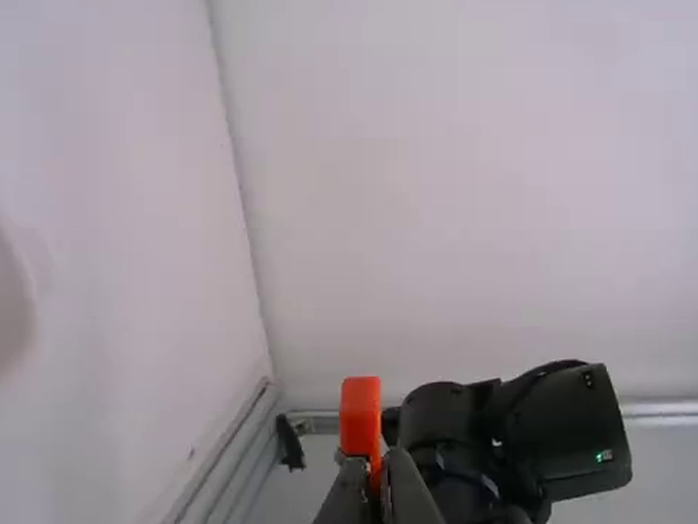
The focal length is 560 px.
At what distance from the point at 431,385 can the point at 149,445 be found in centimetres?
44.3

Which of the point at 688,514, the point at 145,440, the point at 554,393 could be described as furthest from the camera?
the point at 688,514

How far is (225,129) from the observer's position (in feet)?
3.076

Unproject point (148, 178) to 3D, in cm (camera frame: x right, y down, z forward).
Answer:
(-24.4, -10.1, 69.3)

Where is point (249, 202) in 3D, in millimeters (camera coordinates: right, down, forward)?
(-171, -102, 980)

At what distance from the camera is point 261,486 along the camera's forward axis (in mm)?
874

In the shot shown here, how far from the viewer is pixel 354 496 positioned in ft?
0.245

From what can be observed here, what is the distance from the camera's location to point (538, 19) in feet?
2.707

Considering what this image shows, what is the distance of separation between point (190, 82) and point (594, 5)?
1.972 ft

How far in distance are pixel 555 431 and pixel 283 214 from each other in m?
0.752

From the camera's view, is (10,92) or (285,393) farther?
(285,393)

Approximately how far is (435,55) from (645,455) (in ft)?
2.364

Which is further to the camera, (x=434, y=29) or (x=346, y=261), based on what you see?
(x=346, y=261)

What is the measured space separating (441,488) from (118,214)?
49.7 cm

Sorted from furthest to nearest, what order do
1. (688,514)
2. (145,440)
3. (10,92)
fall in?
(688,514) > (145,440) > (10,92)

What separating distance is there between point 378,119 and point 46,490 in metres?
0.674

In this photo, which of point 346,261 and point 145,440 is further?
point 346,261

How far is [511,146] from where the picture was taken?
0.879 meters

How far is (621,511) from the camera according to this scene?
77.8 cm

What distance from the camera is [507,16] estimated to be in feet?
2.730

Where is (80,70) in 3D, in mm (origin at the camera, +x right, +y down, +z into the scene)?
(-275, -196, 588)

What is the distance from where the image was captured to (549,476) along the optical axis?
27.1cm

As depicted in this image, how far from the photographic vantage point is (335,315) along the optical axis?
3.308 feet
